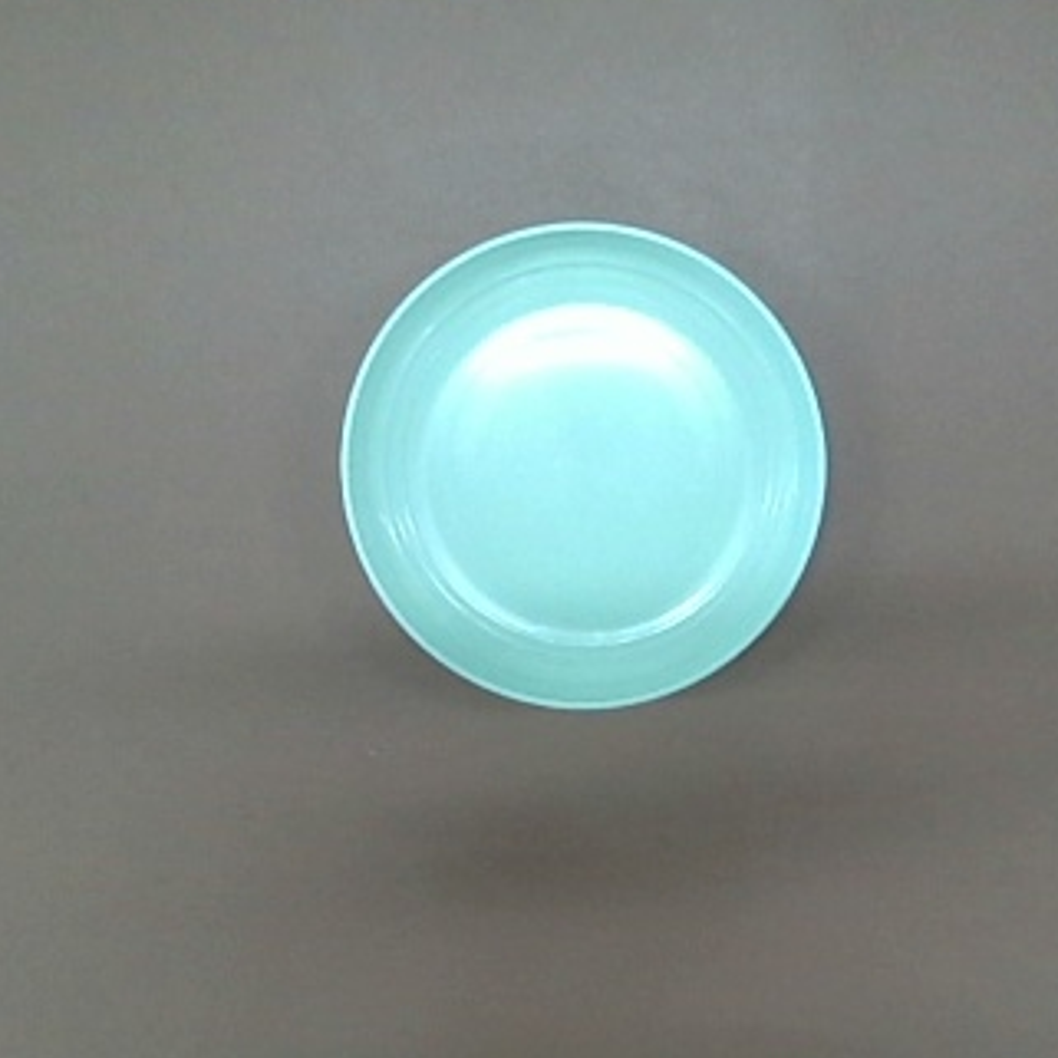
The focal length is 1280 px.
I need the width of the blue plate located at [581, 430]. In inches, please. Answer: 7.7
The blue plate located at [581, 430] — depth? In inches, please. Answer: 21.1
